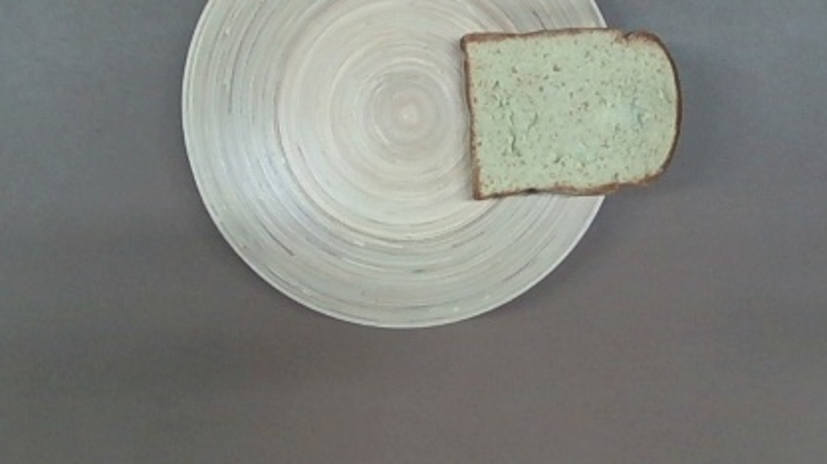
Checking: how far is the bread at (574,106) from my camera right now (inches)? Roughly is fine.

About 20 in

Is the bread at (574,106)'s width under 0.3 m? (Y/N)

Y

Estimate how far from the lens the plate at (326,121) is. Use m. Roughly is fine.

About 0.56 m

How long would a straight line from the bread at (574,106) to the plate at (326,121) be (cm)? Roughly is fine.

About 18 cm

